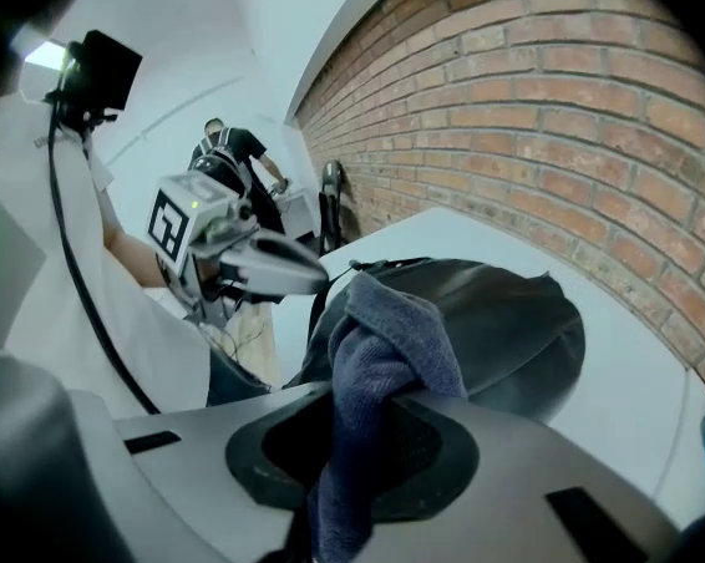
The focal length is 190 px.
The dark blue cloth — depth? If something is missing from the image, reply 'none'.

~8.9 cm

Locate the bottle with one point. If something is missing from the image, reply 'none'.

none

